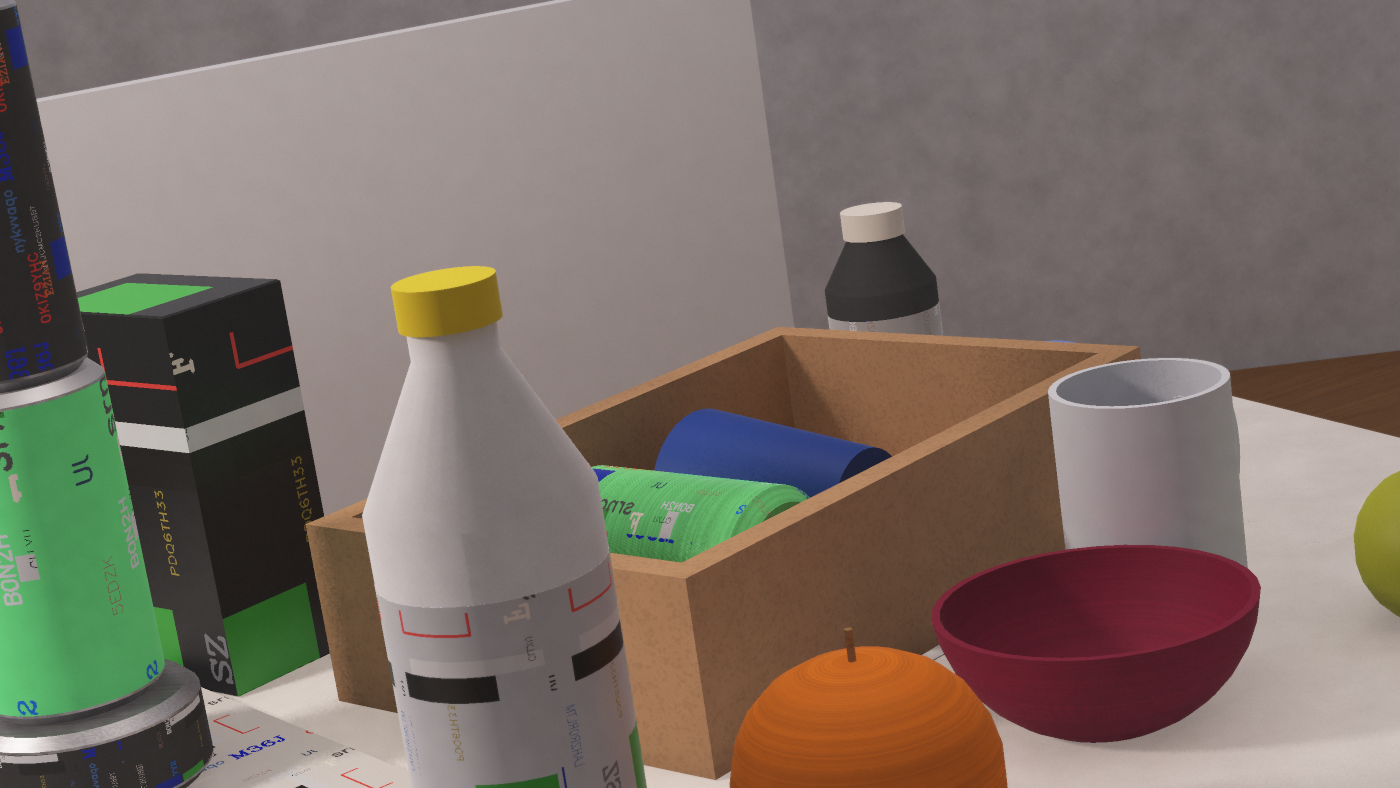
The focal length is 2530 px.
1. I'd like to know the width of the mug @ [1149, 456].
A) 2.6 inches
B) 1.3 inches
A
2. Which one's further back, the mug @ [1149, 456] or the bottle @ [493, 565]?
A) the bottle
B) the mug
B
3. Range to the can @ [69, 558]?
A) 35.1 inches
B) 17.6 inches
A
